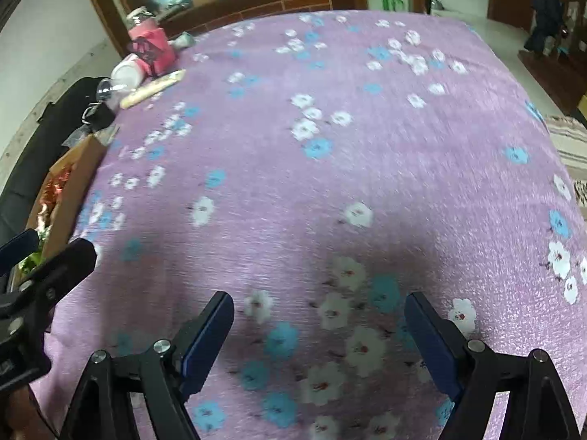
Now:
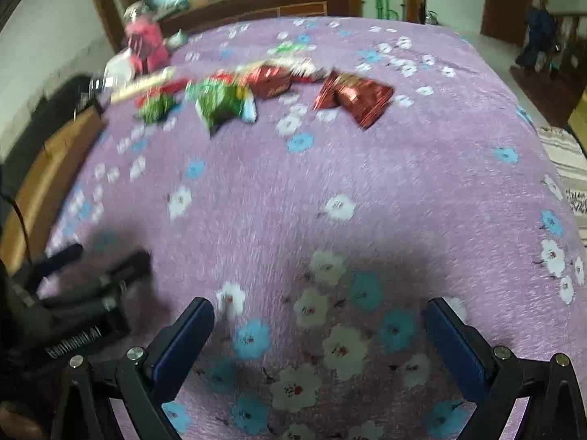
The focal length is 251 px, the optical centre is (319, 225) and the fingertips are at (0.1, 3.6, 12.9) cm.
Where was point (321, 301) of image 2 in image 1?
[343, 305]
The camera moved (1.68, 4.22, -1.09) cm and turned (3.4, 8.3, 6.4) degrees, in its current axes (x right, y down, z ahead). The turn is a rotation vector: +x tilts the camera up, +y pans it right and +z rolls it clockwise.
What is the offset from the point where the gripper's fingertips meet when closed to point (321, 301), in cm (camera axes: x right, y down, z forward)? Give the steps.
Same point in image 1: (343, 305)
Lens distortion: too large to triangulate
Depth by eye: about 12.8 cm
Right of the camera = (x - centre x) * depth / focal length = (321 - 319) * 12.8 / 251 = 0.1 cm
Down from the camera = (y - centre y) * depth / focal length = (301 - 225) * 12.8 / 251 = 3.9 cm
From the fingertips = (right, down, depth) - fingertips = (0.1, 3.9, 12.8) - (0.1, 3.6, 12.9) = (0.0, 0.3, -0.1) cm
Is that point where the fingertips would close? yes
